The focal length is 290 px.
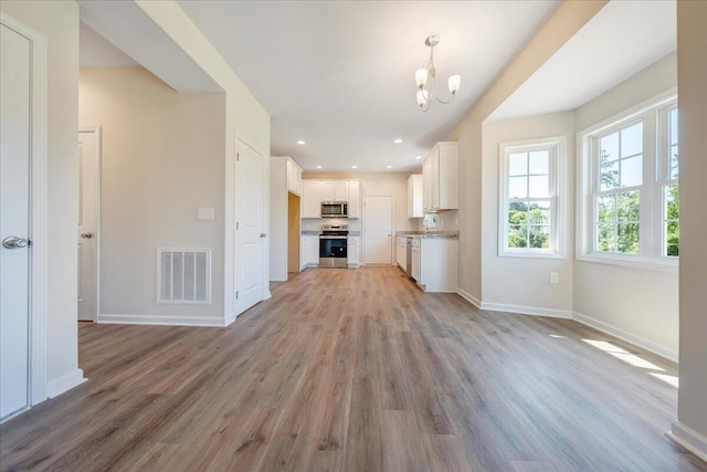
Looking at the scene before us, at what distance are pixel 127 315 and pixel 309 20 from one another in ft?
10.5

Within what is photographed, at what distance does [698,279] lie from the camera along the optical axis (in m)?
1.24

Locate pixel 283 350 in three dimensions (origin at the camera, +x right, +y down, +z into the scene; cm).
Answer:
(-55, 91, 226)

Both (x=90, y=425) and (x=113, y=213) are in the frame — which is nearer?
(x=90, y=425)

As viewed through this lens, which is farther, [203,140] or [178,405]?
[203,140]

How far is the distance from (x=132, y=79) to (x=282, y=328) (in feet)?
9.52

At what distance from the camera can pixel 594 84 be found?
8.58ft

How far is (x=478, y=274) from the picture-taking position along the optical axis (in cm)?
366

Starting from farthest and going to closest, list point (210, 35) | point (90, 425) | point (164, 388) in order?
point (210, 35)
point (164, 388)
point (90, 425)

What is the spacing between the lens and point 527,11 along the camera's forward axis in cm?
212

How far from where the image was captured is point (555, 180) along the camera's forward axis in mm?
3309

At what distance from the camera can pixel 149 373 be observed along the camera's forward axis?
1896mm

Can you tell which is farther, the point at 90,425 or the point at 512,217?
the point at 512,217

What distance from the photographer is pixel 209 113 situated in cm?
287

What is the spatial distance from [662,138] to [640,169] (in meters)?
0.29

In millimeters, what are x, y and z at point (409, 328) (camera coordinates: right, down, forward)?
(546, 908, 2807)

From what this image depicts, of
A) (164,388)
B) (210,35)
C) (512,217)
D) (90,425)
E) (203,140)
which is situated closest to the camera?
(90,425)

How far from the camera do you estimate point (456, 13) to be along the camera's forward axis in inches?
84.0

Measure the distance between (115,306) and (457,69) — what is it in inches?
165

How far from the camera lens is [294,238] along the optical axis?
6855 millimetres

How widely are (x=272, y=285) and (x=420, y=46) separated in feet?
13.6

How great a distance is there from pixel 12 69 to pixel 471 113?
13.7 feet

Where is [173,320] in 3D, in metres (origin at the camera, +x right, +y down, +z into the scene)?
(-1.81, 0.84, 2.88)
